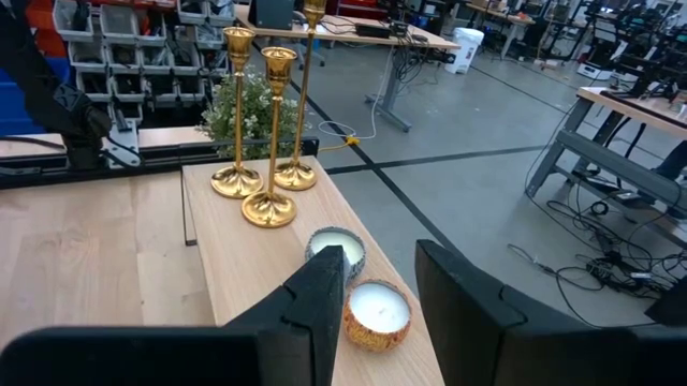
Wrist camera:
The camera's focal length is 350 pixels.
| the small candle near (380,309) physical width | 0.05 m |
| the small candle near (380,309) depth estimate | 0.31 m |
